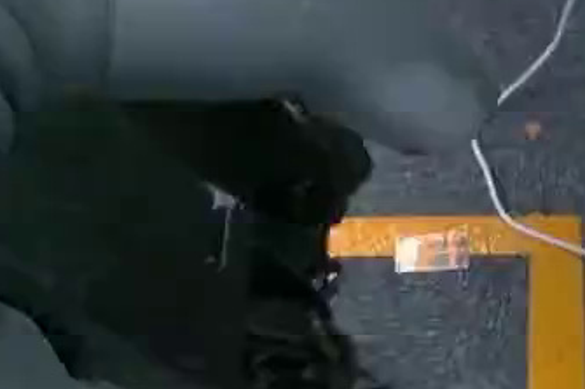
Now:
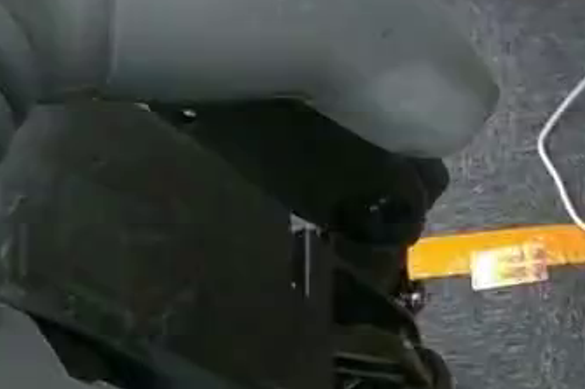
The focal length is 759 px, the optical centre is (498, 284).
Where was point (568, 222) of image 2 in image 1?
[493, 214]
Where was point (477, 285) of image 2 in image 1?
[398, 268]
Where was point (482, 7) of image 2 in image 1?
out of view
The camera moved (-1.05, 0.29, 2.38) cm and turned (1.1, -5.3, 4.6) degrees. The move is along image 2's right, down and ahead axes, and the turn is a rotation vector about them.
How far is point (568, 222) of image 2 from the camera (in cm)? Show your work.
Same point in image 1: (493, 214)
Lens distortion: small
Corrected for the turn = (493, 214) rotated by (-1.1, 5.3, -4.6) degrees = (558, 226)
Parallax in x = 558 - 568 = -10 px
Pixels from centre = 558 - 498 = 60 px
Depth = (focal length * move right - pixels from centre * move ahead) / parallax = (759 * (-1.05) - 60 * 2.38) / (-10) = (-796.95 - 142.8) / (-10) = -939.75 / (-10) = 94.0 cm
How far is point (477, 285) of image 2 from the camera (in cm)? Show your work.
Same point in image 1: (398, 268)
Lens distortion: small
Corrected for the turn = (398, 268) rotated by (-1.1, 5.3, -4.6) degrees = (468, 288)
Parallax in x = 468 - 477 = -9 px, too small to triangulate
Depth: about 90.6 cm
